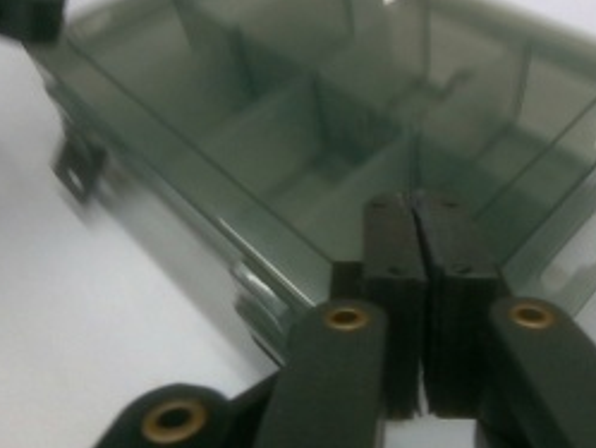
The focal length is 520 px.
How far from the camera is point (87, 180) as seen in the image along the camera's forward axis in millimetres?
227

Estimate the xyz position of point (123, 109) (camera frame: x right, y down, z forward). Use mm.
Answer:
(-61, -41, 193)

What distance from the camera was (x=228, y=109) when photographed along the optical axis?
0.759 feet

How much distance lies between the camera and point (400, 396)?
7.9 centimetres

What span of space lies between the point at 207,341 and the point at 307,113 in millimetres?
91

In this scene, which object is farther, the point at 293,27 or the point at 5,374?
the point at 293,27

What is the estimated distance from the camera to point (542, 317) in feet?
0.219

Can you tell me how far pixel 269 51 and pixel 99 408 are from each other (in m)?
0.143

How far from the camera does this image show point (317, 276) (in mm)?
123

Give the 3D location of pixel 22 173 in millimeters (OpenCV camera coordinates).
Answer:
(-126, -24, 256)

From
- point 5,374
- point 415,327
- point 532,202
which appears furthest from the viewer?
point 5,374

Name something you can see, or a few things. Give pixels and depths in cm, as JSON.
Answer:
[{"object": "box", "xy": [336, 106], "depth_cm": 20.0}]

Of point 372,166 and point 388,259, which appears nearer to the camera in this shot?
point 388,259

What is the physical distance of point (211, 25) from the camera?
23.0cm

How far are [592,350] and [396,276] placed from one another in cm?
2.8

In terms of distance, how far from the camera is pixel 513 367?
5.9 cm

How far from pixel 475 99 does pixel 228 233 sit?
0.103 m

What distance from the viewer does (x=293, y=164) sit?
208 millimetres
